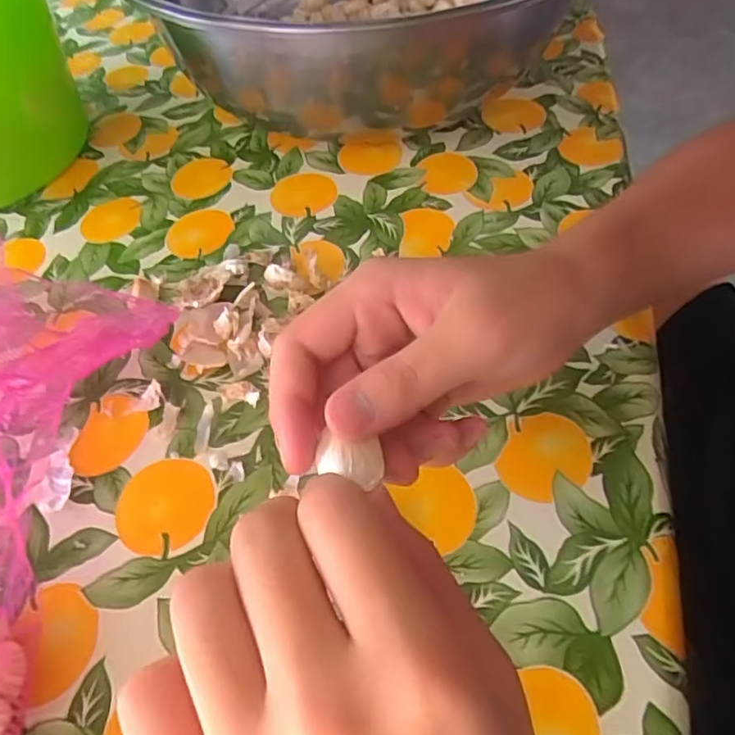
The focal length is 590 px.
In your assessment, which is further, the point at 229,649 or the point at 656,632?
the point at 656,632

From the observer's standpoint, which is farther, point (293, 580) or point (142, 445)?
point (142, 445)

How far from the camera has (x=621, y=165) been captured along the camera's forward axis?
0.424 meters

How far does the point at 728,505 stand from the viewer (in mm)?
499

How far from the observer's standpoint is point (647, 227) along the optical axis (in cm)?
28.8

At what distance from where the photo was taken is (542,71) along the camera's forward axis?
496 mm

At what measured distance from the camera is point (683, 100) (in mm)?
1701

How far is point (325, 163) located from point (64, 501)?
0.292m

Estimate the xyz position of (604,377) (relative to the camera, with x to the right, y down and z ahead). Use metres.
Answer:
(0.126, 0.004, 0.326)

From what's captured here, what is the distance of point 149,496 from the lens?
293mm

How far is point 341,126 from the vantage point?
404 mm

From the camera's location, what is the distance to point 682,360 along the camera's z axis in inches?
21.62

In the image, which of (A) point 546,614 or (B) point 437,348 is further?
(A) point 546,614

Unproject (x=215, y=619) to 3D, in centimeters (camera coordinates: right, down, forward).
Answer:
(-3.9, 6.3, 15.3)

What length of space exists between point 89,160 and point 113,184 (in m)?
0.047

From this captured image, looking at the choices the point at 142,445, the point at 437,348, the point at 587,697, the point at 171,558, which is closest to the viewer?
the point at 437,348

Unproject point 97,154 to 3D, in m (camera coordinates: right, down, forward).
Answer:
(-0.224, -0.177, 0.458)

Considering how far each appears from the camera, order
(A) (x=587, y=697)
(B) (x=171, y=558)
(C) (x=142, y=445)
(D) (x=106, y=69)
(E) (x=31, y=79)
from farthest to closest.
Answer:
(D) (x=106, y=69) → (E) (x=31, y=79) → (C) (x=142, y=445) → (B) (x=171, y=558) → (A) (x=587, y=697)

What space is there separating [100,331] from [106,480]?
78 millimetres

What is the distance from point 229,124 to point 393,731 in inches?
17.94

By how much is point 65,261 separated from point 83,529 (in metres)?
0.199

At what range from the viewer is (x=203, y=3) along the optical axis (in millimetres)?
479

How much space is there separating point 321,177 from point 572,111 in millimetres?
208
